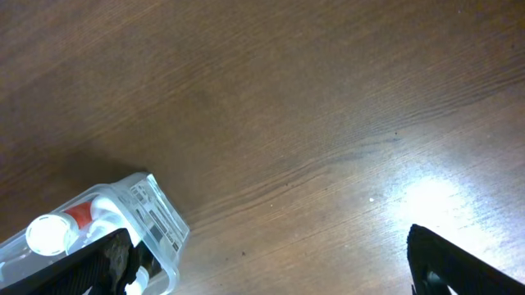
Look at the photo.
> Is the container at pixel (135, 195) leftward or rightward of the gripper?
Left
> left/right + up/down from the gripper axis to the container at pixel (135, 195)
Left by 0.135m, down by 0.095m
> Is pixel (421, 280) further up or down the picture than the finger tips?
Down
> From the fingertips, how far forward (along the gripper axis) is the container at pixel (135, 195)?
About 0.165m
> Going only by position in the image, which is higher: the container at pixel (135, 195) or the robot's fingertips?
The container at pixel (135, 195)
